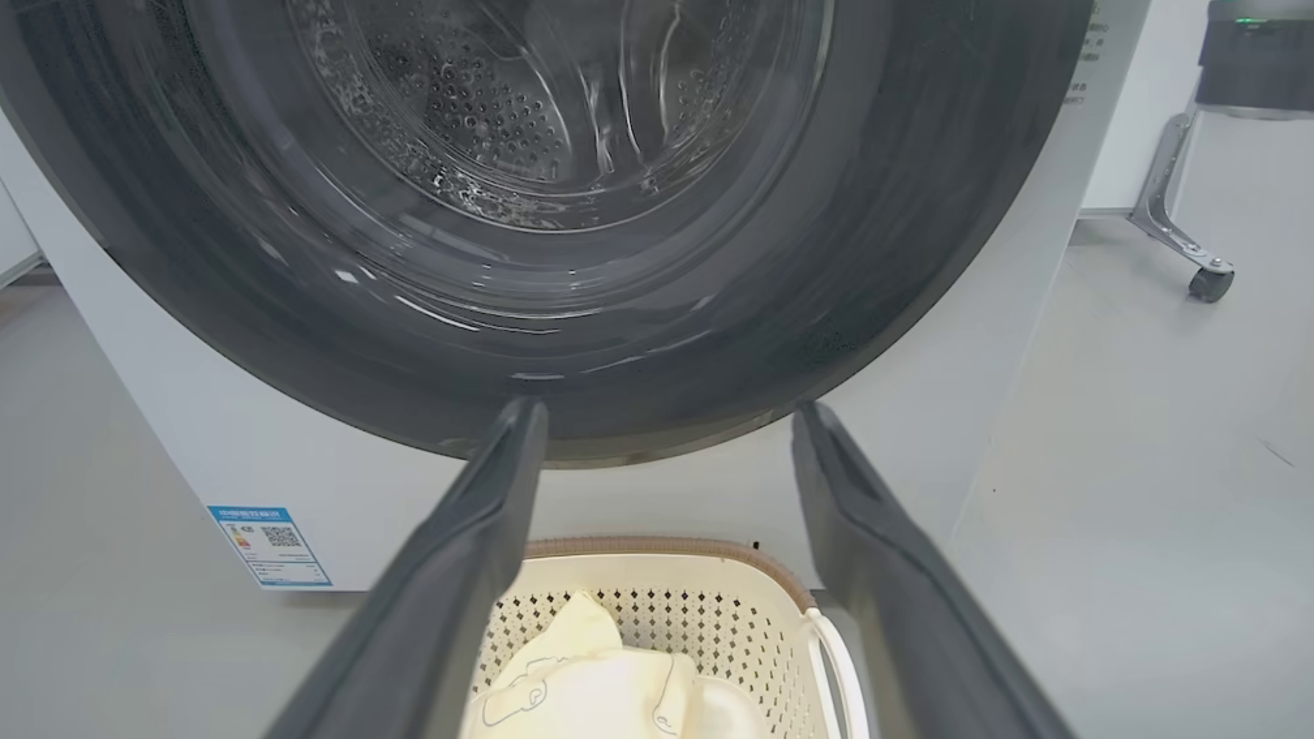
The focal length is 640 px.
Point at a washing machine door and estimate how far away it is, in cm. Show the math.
Location: (917, 200)
Edge pixels: (43, 170), (1030, 170)
Span in pixels = 1030 − 43 = 987 px
Actual span ≈ 45.8 cm
Distance from the camera = focal length × actual span / span in pixels = 640 × 45.8 / 987 = 29.7 cm
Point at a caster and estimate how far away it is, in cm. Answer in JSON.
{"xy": [1211, 283], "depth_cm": 92.6}
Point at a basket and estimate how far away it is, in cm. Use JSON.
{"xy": [670, 596], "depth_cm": 45.6}
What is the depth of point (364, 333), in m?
0.359
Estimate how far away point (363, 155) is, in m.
0.362
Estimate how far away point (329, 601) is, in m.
0.561
